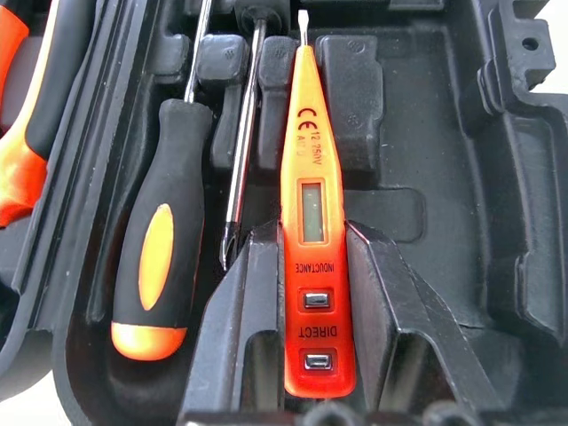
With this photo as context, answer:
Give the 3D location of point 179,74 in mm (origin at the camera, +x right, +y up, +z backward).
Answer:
(-37, 51, -125)

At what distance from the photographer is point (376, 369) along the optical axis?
65 mm

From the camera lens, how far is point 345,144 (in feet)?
0.355

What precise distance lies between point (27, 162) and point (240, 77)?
0.249 ft

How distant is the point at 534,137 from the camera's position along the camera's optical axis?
101mm

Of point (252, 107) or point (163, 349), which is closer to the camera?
point (163, 349)

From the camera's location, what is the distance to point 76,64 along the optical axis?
12.3cm

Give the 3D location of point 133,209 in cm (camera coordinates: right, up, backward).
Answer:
(-4.6, 0.2, -10.7)

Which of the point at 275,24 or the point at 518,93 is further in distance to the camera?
the point at 275,24

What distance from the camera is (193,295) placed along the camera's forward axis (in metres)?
0.104

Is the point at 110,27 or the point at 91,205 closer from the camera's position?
the point at 91,205

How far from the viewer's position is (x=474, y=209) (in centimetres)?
11.5

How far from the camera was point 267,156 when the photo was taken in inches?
4.46

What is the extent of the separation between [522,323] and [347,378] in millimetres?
51

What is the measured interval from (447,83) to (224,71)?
0.082 metres

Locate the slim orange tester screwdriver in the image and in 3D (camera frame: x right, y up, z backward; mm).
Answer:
(314,222), at (8, -2, -91)

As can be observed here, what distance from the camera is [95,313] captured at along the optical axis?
10.1cm

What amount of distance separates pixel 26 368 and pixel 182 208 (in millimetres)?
66
